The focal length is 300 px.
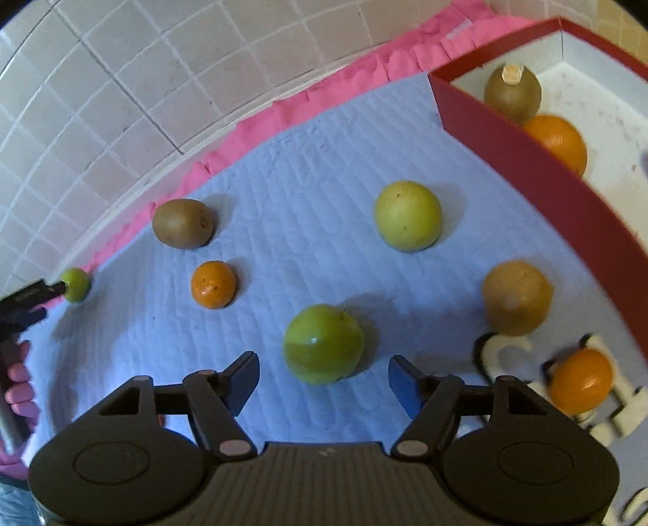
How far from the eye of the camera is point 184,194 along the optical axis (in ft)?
1.127

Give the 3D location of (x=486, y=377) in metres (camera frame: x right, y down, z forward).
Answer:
(0.092, 0.054, 0.152)

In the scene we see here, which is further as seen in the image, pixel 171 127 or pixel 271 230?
pixel 171 127

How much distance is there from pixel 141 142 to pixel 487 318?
434 millimetres

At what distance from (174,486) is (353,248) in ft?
0.651

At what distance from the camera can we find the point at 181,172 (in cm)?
36.7

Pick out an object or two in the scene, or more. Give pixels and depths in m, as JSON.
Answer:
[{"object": "small green fruit", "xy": [77, 283], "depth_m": 0.313}, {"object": "red-rimmed white tray", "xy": [527, 150], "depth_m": 0.148}, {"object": "orange", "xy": [557, 142], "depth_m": 0.141}, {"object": "kiwi", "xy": [512, 95], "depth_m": 0.176}, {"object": "green apple", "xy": [323, 343], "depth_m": 0.157}, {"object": "yellow-green apple", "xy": [407, 221], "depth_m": 0.179}]

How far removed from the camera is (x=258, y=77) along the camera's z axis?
31.1 cm

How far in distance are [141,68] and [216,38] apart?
0.321ft

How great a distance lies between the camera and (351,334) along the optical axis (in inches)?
6.43

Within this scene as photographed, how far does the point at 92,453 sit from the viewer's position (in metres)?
0.041

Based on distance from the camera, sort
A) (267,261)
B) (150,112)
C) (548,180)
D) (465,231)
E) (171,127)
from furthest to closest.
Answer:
1. (171,127)
2. (150,112)
3. (267,261)
4. (465,231)
5. (548,180)

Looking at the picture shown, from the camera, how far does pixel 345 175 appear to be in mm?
257

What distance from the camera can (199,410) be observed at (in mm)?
68

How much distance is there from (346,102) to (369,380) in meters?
0.300

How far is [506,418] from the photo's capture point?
0.061 meters

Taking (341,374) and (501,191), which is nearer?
(341,374)

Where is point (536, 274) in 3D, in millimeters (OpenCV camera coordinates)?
(113, -5, 135)
